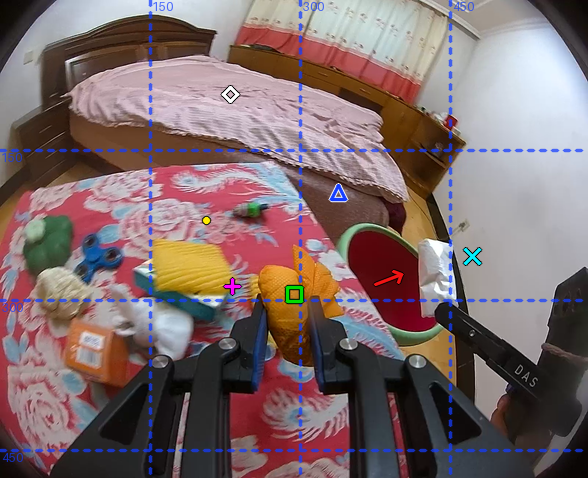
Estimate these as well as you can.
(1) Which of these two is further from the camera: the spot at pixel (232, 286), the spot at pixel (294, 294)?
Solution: the spot at pixel (232, 286)
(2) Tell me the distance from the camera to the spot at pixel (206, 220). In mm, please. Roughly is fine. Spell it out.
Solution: two hundred eighty-eight millimetres
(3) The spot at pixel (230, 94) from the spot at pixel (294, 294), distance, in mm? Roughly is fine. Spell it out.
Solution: one thousand two hundred sixty-two millimetres
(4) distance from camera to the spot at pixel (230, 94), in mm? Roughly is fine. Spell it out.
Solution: one thousand one millimetres
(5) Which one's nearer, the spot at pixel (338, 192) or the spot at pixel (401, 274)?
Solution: the spot at pixel (401, 274)
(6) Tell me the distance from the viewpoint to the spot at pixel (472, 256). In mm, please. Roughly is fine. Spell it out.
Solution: one thousand one hundred thirty-nine millimetres
